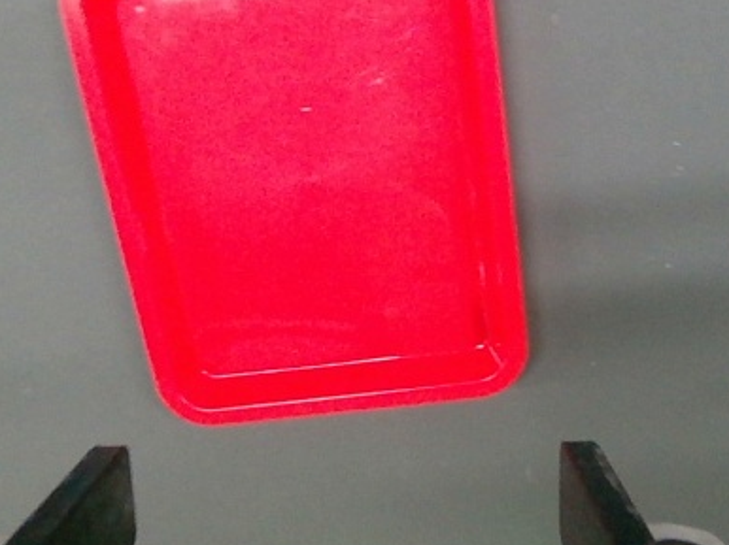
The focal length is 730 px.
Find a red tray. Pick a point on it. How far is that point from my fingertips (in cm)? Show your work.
Where the fingertips would meet: pixel (348, 491), depth ≈ 16.4 cm
Red tray: pixel (289, 80), depth ≈ 48.4 cm
Ahead = object depth − fingertip depth = 48.4 − 16.4 = 32.0 cm
Right of the fingertips ≈ -5.9 cm
Down from the fingertips ≈ -15.2 cm
Distance = √(ahead² + right² + down²) = √(32.0² + (-5.9)² + (-15.2)²) = 35.9 cm
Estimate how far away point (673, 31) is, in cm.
46.7
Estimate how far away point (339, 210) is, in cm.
50.7
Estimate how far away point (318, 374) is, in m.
0.54
